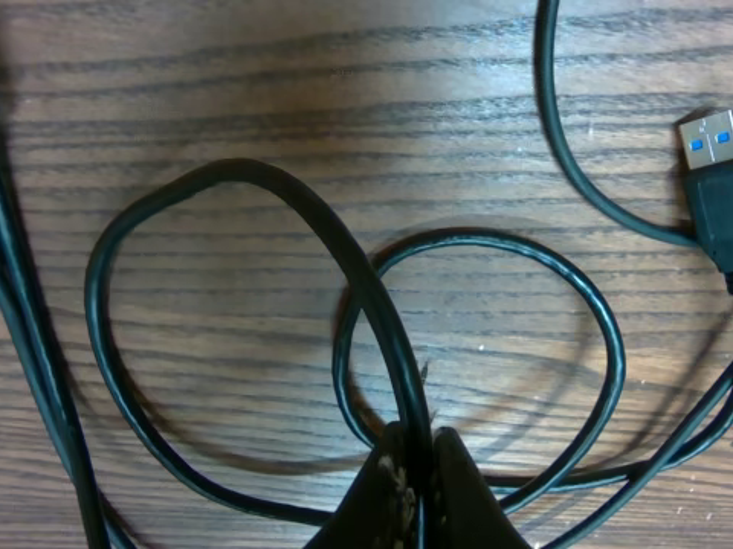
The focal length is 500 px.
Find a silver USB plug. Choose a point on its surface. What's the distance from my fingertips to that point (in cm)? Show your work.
Where the fingertips would meet: at (424, 451), depth ~ 9.5 cm
Silver USB plug: at (710, 138), depth ~ 13.0 cm
Forward = object depth - fingertip depth = 13.0 - 9.5 = 3.5 cm
Right of the fingertips ~ 7.5 cm
Down from the fingertips ~ -7.0 cm
Straight-line distance = sqrt(forward**2 + right**2 + down**2) = sqrt(3.5**2 + 7.5**2 + (-7.0)**2) = 10.8 cm
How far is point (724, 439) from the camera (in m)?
0.169
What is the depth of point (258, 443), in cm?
15.5
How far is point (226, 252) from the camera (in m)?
0.132
